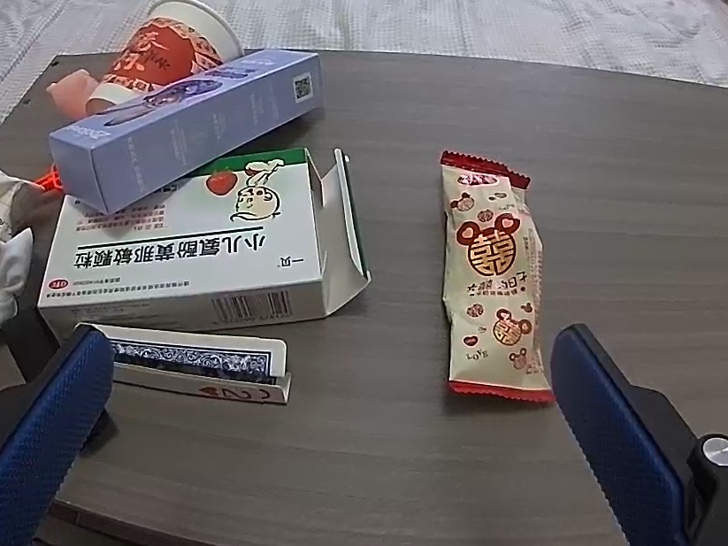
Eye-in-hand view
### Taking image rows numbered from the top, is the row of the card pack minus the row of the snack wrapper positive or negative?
positive

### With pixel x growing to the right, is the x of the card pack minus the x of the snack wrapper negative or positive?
negative

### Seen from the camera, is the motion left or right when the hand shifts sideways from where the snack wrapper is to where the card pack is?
left

